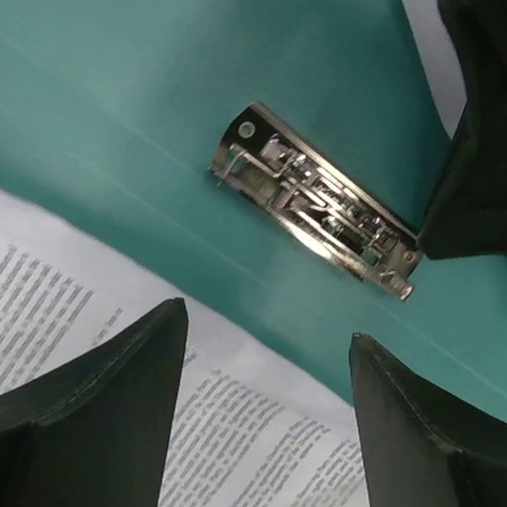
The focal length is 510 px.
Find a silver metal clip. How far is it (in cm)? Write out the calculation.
Location: (263, 160)
Endpoints: (227, 131), (406, 276)
Size in pixels = sqrt((406 - 227)^2 + (276 - 131)^2) = 230 px
True size ≈ 9.7 cm
Distance from the camera = focal length * true size / size in pixels = 510 * 9.7 / 230 = 21.5 cm
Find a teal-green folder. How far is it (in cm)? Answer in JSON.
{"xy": [84, 85], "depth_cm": 18.3}
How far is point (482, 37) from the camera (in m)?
0.12
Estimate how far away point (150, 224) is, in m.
0.20
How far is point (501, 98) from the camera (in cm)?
13.0
